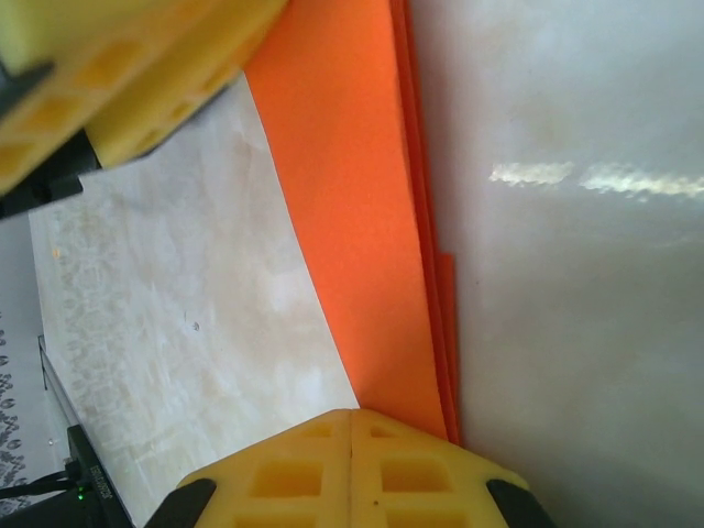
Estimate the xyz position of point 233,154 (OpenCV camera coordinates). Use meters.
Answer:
(-0.034, -0.032, 0.122)

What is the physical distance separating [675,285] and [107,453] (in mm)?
365

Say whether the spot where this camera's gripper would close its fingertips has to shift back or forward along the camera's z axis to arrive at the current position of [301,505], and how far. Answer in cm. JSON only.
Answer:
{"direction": "back", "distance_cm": 3.6}

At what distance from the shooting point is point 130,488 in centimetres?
27.3

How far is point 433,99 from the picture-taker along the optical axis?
2.85 inches

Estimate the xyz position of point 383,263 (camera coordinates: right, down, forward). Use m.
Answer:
(0.006, -0.001, 0.080)

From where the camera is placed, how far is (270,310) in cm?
11.9

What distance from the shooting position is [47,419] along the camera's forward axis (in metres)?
0.534

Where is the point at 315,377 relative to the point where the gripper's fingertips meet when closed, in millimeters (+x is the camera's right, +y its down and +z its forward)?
(-10, -8, 15)

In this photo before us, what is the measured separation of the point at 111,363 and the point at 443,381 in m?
0.253

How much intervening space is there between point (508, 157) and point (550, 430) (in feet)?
0.137

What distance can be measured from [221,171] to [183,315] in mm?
66

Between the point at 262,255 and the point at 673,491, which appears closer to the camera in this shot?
the point at 673,491

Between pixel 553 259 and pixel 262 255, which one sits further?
pixel 262 255

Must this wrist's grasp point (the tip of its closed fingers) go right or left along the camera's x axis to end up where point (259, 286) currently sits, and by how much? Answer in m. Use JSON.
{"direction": "left", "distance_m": 0.027}

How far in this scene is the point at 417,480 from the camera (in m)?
0.071

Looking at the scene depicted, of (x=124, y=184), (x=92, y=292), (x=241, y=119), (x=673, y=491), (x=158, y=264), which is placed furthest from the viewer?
(x=92, y=292)

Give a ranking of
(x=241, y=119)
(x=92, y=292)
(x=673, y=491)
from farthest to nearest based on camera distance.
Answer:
(x=92, y=292) > (x=241, y=119) > (x=673, y=491)

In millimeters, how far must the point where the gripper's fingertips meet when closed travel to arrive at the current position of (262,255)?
53

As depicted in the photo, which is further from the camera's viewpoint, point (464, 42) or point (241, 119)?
point (241, 119)

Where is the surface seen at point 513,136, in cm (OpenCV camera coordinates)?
(2.4, -1.9, 6.3)

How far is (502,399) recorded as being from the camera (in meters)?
0.070

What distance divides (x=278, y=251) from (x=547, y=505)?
0.079 metres

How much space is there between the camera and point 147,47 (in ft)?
0.202

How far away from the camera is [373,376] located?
8.7 centimetres

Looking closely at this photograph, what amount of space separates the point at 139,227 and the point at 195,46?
137 millimetres

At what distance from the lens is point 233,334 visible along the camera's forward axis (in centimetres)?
13.7
